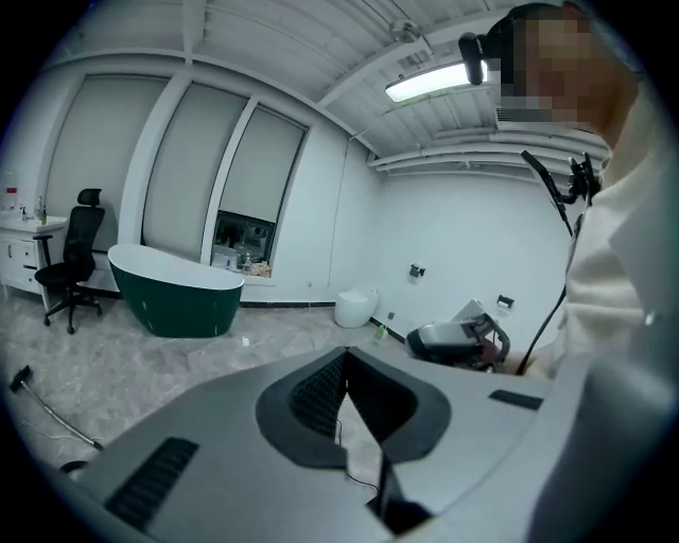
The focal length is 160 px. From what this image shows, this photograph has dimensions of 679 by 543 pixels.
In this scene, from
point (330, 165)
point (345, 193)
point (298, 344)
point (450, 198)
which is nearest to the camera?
point (298, 344)

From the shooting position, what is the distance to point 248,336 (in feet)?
4.594

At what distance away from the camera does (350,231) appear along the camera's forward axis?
255.3 cm

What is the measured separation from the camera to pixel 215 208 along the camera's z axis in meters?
1.415

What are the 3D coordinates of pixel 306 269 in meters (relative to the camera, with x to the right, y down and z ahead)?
(-0.516, 0.004, 2.289)

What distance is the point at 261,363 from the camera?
3.764 ft

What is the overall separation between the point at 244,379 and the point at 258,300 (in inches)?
86.89

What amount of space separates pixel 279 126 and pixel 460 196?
249.8 cm

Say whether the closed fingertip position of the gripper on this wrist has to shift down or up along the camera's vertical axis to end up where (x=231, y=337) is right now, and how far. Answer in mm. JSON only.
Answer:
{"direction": "down", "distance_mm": 593}

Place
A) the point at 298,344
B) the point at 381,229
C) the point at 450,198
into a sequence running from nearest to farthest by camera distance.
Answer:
1. the point at 298,344
2. the point at 450,198
3. the point at 381,229

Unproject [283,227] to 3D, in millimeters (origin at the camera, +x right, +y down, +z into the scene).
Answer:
(-732, -534, 1934)

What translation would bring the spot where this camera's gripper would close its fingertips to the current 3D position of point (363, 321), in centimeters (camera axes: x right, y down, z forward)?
(30.3, 70.4, 214.7)

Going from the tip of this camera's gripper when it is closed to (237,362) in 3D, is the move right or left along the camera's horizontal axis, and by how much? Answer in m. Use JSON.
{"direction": "left", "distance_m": 0.849}

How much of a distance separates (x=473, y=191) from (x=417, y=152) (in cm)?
85.7

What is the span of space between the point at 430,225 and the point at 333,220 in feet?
4.460

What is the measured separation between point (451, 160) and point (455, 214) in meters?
0.673

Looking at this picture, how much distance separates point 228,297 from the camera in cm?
119.0

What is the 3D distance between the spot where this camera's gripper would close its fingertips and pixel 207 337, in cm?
170.1

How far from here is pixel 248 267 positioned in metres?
1.844

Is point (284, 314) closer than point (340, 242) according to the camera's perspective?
Yes

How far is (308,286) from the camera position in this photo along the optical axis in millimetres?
2385

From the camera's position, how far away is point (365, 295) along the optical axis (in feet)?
7.538

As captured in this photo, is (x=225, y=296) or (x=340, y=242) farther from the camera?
(x=340, y=242)

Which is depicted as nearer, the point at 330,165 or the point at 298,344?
the point at 298,344

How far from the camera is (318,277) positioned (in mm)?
2450

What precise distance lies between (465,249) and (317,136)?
2.370 meters

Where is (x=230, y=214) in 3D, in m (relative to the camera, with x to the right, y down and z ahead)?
(-1.335, -0.662, 1.660)
